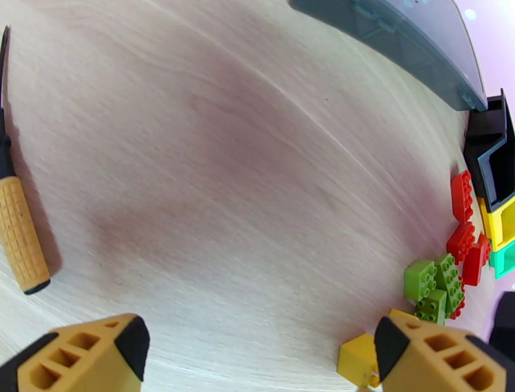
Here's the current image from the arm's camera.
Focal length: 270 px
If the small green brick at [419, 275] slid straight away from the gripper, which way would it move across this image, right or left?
right

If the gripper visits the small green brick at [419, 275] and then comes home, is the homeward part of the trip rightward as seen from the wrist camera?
no

